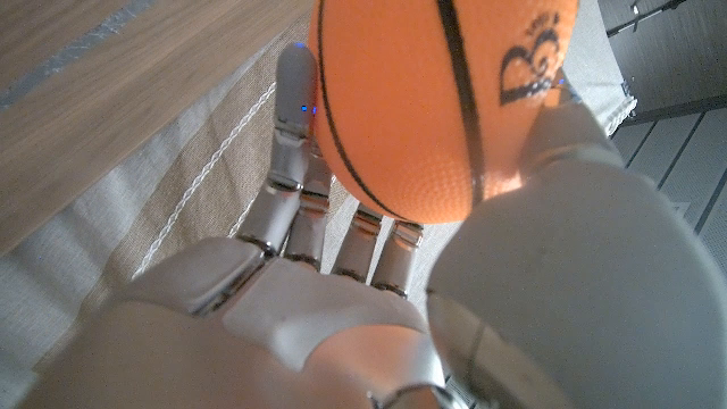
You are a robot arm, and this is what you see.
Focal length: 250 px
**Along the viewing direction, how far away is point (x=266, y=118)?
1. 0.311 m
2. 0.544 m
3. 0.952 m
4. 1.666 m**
2. 0.544 m

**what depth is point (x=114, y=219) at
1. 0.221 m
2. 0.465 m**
2. 0.465 m

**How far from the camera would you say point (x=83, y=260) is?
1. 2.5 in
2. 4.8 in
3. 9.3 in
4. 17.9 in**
4. 17.9 in

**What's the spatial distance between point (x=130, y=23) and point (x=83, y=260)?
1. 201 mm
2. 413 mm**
2. 413 mm

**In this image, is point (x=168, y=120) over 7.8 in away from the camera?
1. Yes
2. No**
1. Yes

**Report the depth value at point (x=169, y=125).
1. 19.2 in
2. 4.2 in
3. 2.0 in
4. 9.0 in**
1. 19.2 in

